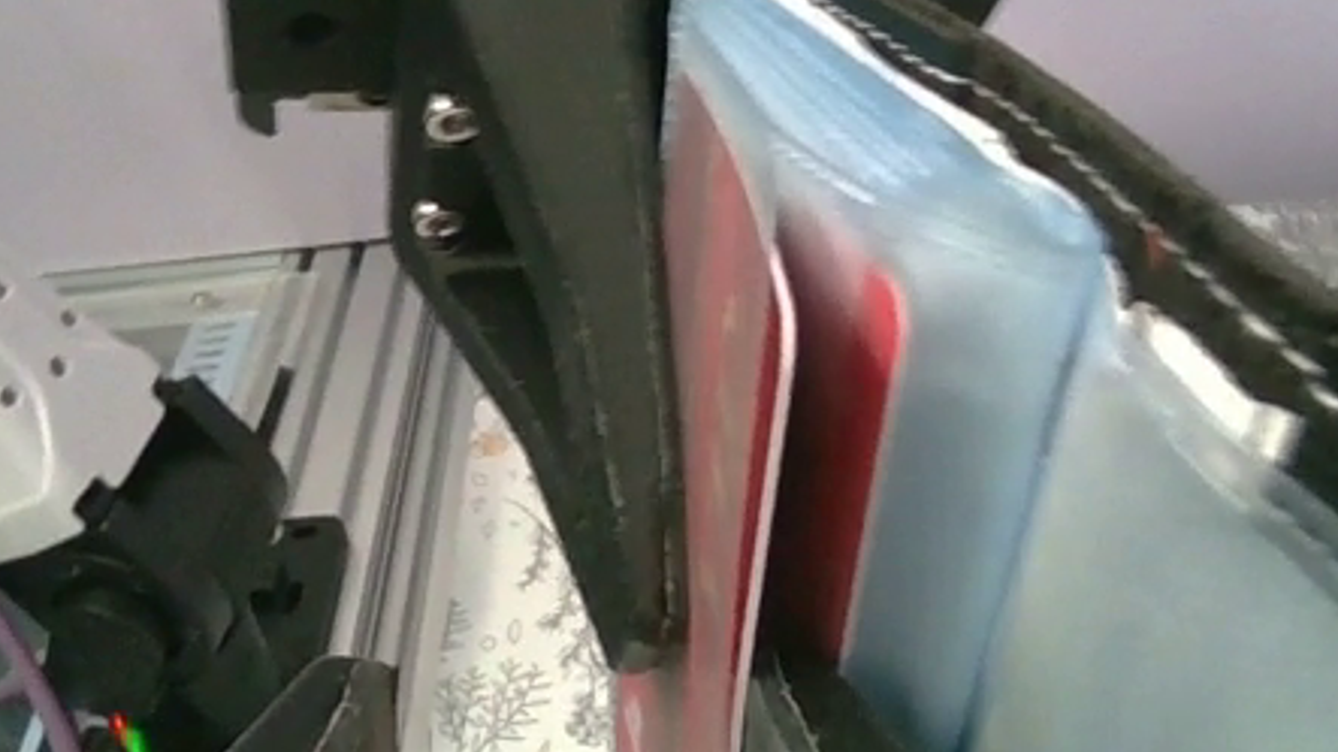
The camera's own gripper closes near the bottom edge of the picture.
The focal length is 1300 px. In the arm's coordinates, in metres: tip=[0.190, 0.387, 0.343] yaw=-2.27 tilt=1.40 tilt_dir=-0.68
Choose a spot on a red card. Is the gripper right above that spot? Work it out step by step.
Red card: pixel (741, 439)
Spot straight below the gripper: below the image
Error right in the image ≈ 0.014 m
Error up in the image ≈ 0.010 m
Image right, in the arm's axes = (cos(yaw), sin(yaw)) = (cos(-2.27), sin(-2.27)) = (-0.644, -0.765)
Image up, in the arm's axes = (-sin(yaw), cos(yaw)) = (0.765, -0.644)
Move = error right · image right + error up · image up = 0.014 · (-0.644, -0.765) + 0.010 · (0.765, -0.644) = (-0.001, -0.017) m
Goal = tip + move = (0.190, 0.387) + (-0.001, -0.017) = (0.189, 0.370) m
Length of the move = √((-0.001)² + (-0.017)²) = 0.017 m
Lined up (within 0.02 m)? 0.017 < 0.02, so yes
